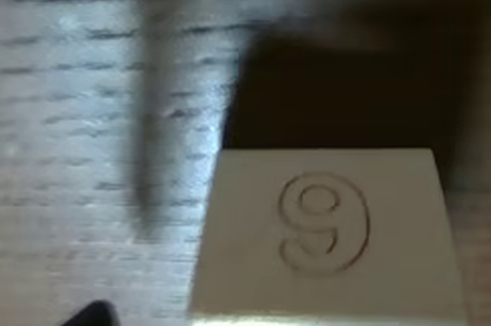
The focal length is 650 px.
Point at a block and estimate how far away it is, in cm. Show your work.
Location: (327, 315)
Edge pixels: (191, 304), (463, 304)
Size in the image = 463 - 191 = 272 px
Actual size ≈ 3.0 cm
Depth = focal length * actual size / size in the image = 650 * 3.0 / 272 = 7.2 cm
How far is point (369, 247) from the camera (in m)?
0.077
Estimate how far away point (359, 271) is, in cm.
7.4
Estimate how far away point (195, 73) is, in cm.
8.8
